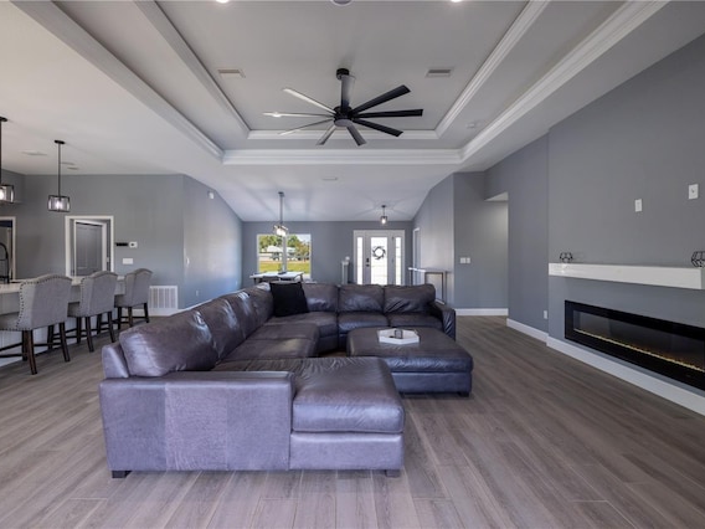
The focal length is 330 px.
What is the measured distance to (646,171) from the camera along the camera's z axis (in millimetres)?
3215

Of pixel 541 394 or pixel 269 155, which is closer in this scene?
pixel 541 394

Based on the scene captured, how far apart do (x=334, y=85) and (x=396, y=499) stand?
4023 millimetres

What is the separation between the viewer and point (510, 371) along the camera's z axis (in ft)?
11.9

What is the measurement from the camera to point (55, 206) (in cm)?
463

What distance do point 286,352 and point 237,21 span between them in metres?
2.86

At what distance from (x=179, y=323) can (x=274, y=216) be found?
29.4 feet

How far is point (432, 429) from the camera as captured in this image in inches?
94.4

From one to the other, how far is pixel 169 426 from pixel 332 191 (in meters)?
7.23

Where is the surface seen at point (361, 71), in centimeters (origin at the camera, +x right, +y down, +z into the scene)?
(10, -211, 364)

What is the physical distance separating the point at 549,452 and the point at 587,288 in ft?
8.30

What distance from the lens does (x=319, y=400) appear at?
5.92ft

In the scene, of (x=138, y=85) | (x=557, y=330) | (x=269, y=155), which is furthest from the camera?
(x=269, y=155)

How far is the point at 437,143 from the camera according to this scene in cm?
575

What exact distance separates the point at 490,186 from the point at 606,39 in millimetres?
3745

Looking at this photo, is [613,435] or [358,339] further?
[358,339]

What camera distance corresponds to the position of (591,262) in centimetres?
388

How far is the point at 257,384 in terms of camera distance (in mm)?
1761

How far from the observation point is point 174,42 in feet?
9.75

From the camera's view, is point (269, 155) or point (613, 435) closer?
point (613, 435)

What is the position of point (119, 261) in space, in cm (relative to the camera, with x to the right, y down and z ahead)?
(-475, -6, 668)

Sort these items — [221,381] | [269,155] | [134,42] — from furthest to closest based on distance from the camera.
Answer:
1. [269,155]
2. [134,42]
3. [221,381]

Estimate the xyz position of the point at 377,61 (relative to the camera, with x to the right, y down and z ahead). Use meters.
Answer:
(0.26, -2.10, 3.46)
